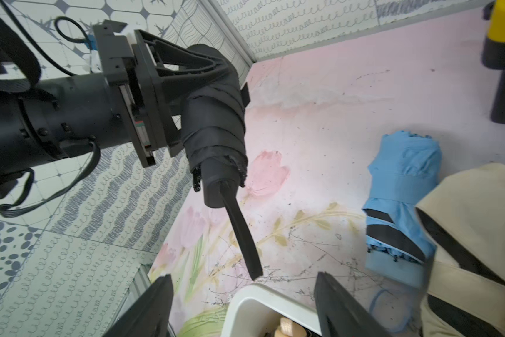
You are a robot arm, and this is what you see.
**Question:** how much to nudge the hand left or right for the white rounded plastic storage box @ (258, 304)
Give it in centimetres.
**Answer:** right 1.6

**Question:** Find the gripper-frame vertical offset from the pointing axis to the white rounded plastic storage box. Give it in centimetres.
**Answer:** down 10.8

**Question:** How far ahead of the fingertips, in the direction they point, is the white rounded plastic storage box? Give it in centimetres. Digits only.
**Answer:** 5.8

